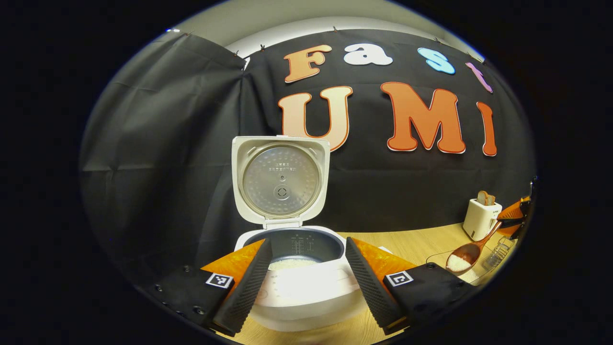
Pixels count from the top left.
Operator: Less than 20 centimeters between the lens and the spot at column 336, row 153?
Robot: No.
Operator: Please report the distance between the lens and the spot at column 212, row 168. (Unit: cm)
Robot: Around 59.3 centimeters.
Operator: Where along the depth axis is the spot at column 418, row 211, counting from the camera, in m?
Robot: Around 0.471 meters.
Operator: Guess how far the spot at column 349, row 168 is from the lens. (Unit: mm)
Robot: Around 517 millimeters.
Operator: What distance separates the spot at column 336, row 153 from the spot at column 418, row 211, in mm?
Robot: Around 418 millimeters.
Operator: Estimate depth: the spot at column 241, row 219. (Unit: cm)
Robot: Around 66.8 centimeters.
